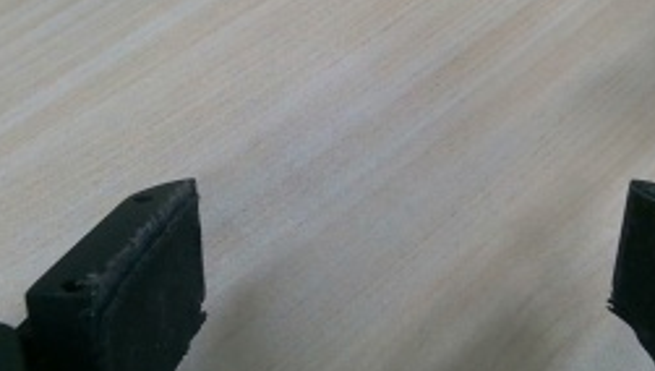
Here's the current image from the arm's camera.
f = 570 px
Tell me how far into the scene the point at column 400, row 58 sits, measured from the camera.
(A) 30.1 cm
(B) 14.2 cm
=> (B)
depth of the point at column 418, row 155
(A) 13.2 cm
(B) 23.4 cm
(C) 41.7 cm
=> (A)
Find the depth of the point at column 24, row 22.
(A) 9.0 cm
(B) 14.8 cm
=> (B)
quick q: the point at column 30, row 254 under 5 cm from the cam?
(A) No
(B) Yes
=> (A)
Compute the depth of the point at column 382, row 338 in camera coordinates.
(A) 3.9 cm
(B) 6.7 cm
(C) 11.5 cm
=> (C)
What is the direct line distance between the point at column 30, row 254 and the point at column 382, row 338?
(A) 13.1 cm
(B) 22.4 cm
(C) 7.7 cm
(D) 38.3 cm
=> (C)
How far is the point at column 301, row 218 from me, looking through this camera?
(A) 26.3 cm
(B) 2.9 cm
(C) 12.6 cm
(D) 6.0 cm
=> (C)
